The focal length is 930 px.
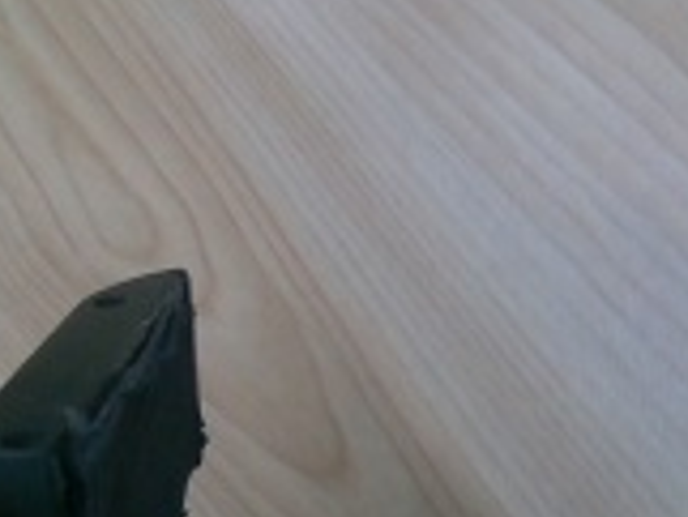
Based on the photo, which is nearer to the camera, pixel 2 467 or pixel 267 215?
pixel 2 467

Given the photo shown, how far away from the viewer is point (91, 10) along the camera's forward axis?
0.18 meters

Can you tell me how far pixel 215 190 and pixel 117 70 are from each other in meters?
0.03

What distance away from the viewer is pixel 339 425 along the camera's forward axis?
0.513 feet

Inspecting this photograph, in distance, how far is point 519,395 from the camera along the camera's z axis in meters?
0.16

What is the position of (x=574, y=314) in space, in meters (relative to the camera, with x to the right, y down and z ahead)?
(0.041, 0.010, 0.162)

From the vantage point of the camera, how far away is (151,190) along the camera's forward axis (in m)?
0.17

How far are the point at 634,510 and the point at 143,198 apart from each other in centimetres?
10.1

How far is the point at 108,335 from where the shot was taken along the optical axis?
84mm

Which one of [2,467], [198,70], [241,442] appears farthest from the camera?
[198,70]

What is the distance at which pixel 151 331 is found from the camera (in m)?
0.09

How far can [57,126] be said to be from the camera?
0.574 feet

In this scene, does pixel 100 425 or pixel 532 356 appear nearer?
pixel 100 425

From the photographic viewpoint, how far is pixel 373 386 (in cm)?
15.8

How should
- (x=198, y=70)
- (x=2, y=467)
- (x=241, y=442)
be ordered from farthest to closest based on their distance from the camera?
(x=198, y=70) > (x=241, y=442) > (x=2, y=467)

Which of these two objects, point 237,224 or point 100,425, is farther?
point 237,224

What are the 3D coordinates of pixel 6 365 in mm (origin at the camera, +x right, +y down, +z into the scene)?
(-56, 18, 161)

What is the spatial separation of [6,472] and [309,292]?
0.10 meters

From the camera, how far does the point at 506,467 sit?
6.06 inches

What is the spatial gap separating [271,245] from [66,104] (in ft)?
0.16

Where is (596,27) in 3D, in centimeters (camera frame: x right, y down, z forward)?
(5.0, -4.6, 18.0)

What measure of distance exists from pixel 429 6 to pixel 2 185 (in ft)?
0.28

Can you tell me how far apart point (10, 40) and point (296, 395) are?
0.09 metres
